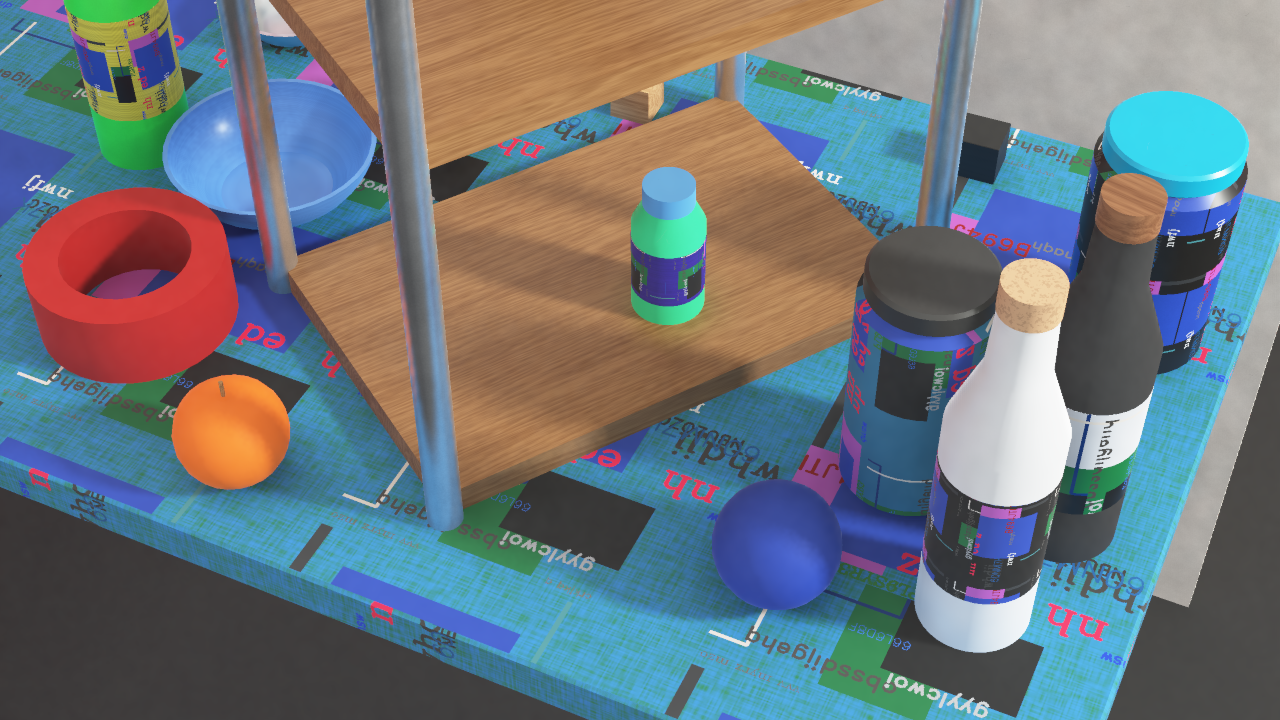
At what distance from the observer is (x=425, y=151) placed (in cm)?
89.7

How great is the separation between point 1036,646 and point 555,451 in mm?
276

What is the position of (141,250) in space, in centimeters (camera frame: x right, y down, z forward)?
(-29.9, -6.6, 120.9)

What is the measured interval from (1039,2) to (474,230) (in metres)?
0.560

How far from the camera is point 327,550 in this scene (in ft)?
3.504

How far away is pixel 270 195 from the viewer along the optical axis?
3.771ft

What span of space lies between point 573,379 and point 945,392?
8.94 inches

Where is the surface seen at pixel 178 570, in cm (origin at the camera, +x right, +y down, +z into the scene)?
(-45.0, 20.5, 196.1)

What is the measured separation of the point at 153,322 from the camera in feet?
3.692

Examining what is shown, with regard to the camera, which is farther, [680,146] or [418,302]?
[680,146]

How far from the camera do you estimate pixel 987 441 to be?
3.015 ft

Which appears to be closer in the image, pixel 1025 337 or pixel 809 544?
pixel 1025 337

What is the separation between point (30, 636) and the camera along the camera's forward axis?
1906 mm

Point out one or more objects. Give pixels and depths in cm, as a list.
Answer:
- jar (911, 358): 99.2 cm
- bottle (998, 472): 92.3 cm

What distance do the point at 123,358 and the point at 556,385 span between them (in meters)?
0.246

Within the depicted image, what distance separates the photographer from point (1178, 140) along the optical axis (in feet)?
3.506

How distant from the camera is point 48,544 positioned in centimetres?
198.4

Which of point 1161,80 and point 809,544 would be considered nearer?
point 809,544
